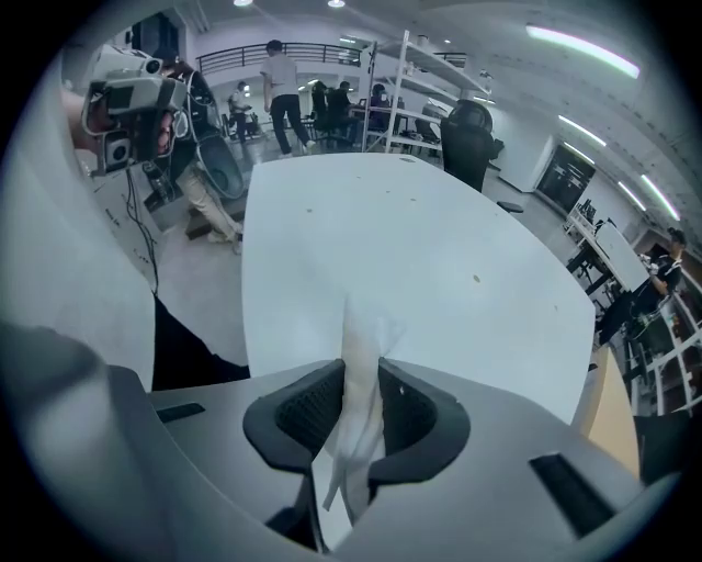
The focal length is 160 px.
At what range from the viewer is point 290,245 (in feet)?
0.64

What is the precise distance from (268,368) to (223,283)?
4.550 feet

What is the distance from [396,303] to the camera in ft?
0.52

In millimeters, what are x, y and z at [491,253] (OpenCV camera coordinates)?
(215, -42, 225)

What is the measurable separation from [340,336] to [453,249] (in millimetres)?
194

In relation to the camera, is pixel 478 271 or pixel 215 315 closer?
pixel 478 271

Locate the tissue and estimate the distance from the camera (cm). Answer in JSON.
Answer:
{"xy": [362, 341], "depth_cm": 12.3}

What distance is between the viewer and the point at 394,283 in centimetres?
17.1

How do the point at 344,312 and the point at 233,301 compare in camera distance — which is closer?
the point at 344,312

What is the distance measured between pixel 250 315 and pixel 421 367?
0.16 m

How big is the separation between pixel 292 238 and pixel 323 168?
0.29m

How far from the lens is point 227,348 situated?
2.742 feet

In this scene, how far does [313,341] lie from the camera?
0.423ft

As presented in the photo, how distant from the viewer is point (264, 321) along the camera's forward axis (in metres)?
0.14

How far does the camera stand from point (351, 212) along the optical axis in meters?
0.25

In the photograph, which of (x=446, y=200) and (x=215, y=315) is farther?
(x=215, y=315)

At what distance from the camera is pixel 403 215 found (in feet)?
0.84

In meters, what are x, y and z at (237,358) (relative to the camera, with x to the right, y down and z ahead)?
(-0.729, 0.477, 0.812)
